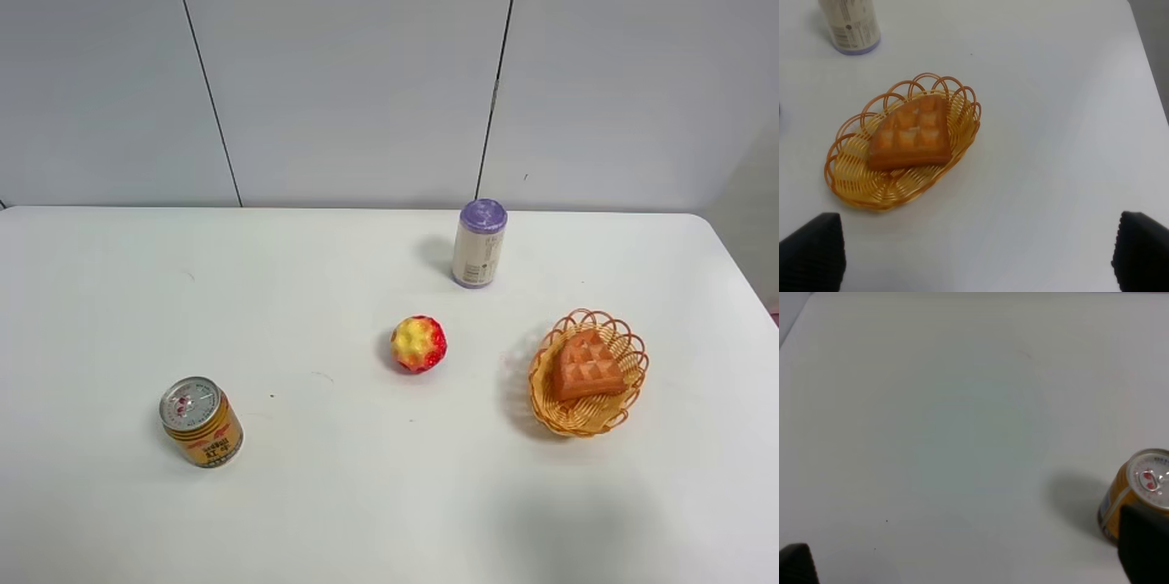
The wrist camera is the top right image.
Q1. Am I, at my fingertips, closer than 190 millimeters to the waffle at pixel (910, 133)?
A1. No.

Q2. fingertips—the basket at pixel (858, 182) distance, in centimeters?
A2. I estimate 28.5 centimeters.

